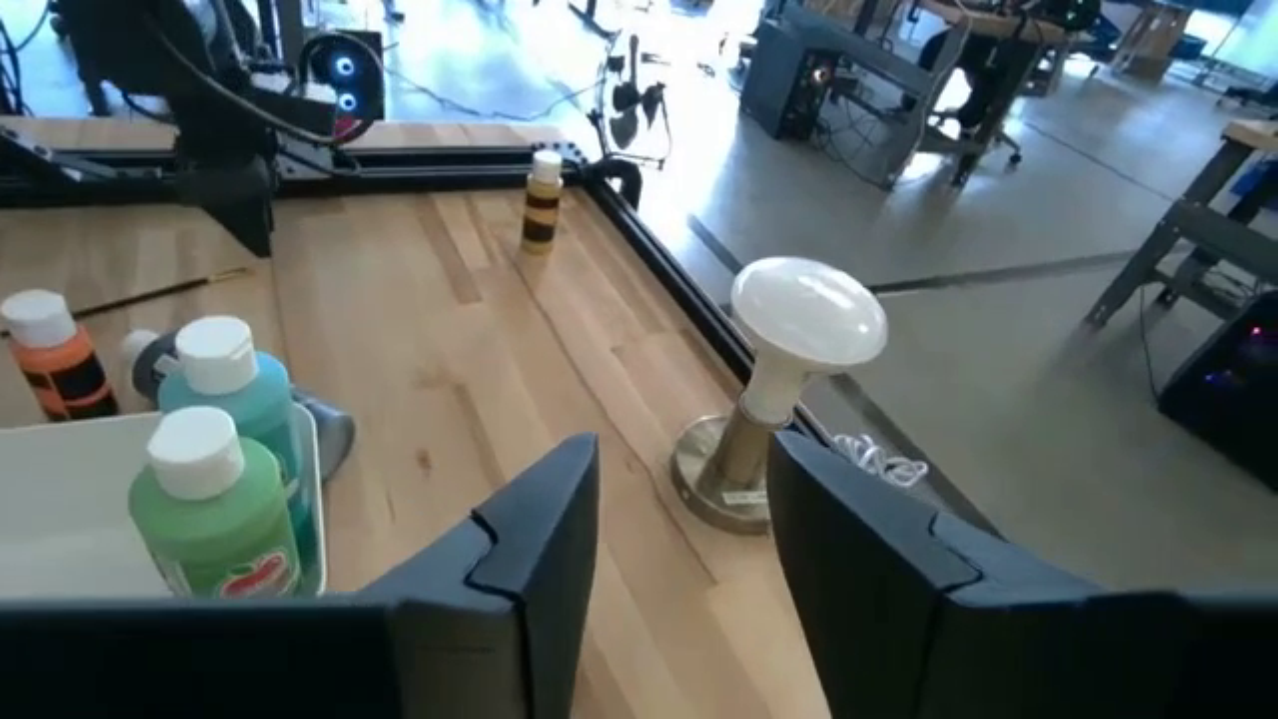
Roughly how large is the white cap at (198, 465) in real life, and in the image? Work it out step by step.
True size ≈ 3.2 cm
Edge pixels: (182, 411), (208, 497)
Apparent size = √((208 − 182)² + (497 − 411)²) = 90 px
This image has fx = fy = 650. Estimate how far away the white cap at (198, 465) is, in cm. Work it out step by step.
Distance from the camera = focal length × true size ÷ apparent size = 650 × 3.2 ÷ 90 = 23.1 cm
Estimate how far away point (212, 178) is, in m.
0.44
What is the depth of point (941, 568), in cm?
6.4
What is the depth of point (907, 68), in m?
3.06
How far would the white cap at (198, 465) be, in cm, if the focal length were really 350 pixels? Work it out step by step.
Distance from the camera = focal length × true size ÷ apparent size = 350 × 3.2 ÷ 90 = 12.4 cm
